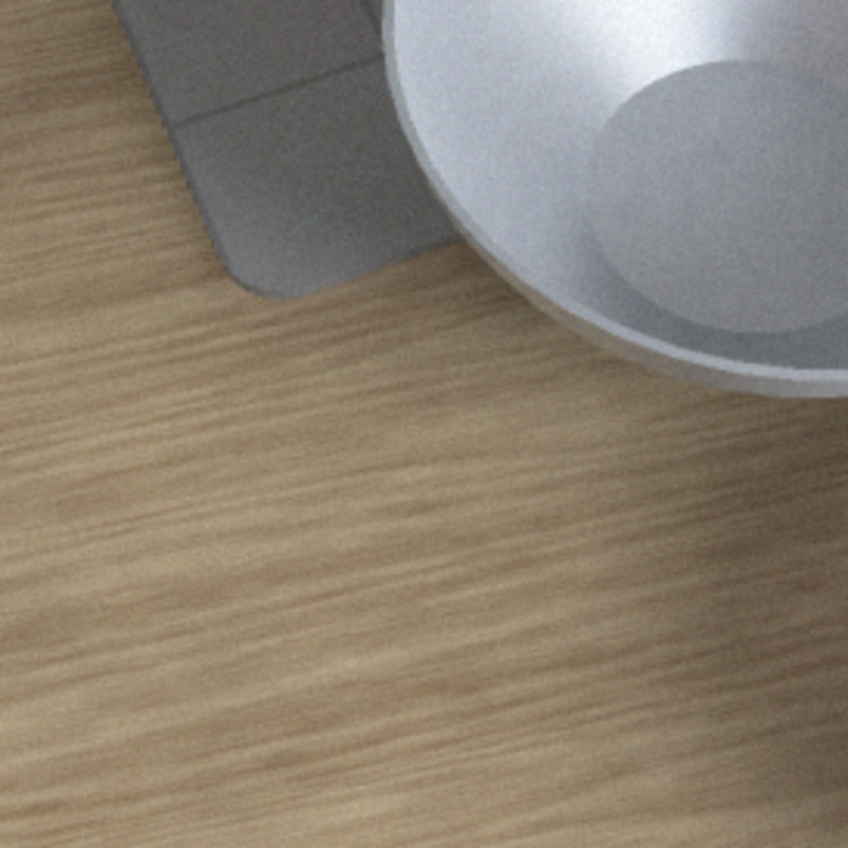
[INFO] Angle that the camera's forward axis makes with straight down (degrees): 28°
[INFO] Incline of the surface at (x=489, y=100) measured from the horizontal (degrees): 50°
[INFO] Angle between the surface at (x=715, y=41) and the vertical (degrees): 48°
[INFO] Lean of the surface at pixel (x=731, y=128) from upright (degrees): 90°
